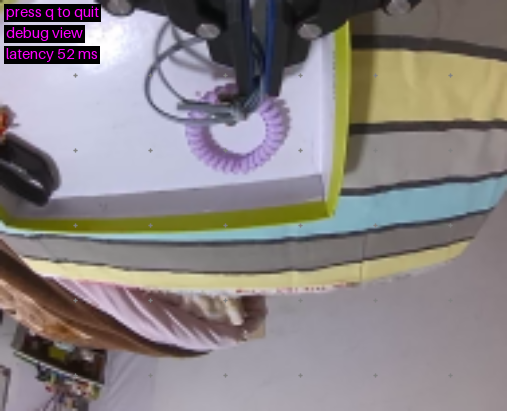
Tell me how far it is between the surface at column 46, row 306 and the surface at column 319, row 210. 63.5 cm
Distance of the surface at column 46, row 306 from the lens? 48.7 cm
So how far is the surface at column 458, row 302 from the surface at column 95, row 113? 115.9 cm
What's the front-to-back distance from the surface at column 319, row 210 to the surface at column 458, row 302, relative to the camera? 64.8 cm
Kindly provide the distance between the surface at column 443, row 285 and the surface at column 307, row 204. 104.5 cm
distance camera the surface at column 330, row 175 14.7 cm
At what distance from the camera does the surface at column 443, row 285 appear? 88.7 cm
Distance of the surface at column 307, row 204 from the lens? 16.9 cm
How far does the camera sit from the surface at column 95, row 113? 14.3 cm
